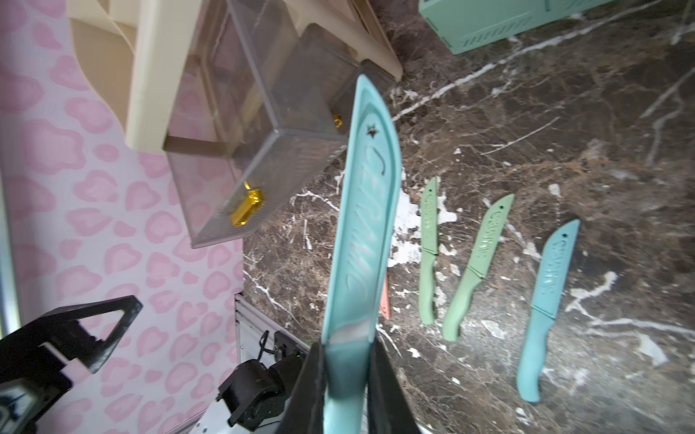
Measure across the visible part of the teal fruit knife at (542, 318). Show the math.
True span ≈ 16.6 cm
Edge pixels: (524, 400), (564, 225)
Span in pixels = √((564 - 524)² + (400 - 225)²) = 180 px
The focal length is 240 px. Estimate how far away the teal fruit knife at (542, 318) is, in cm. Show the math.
Depth = focal length × true span / span in pixels = 240 × 16.6 / 180 = 22.1 cm
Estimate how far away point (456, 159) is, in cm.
27.8
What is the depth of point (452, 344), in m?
0.30
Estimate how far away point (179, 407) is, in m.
0.63
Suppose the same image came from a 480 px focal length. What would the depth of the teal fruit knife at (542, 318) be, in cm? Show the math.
Depth = focal length × true span / span in pixels = 480 × 16.6 / 180 = 44.3 cm
